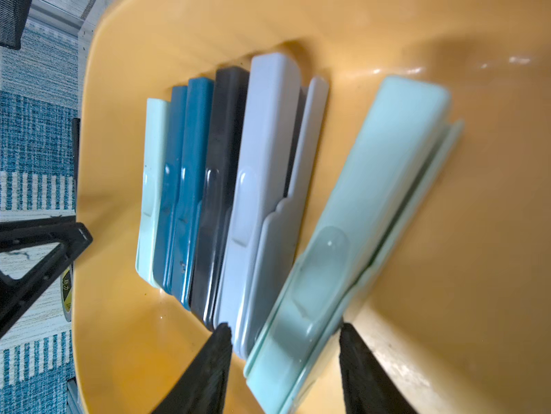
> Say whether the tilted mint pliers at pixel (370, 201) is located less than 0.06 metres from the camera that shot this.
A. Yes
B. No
B. No
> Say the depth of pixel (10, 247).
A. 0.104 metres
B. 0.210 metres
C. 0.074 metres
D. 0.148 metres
D. 0.148 metres
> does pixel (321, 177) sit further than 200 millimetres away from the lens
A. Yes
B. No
B. No
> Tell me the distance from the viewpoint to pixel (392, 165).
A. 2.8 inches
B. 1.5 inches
A. 2.8 inches
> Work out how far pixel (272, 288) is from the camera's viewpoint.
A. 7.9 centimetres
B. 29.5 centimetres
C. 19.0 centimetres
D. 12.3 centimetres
D. 12.3 centimetres
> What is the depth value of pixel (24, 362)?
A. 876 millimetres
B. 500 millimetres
B. 500 millimetres
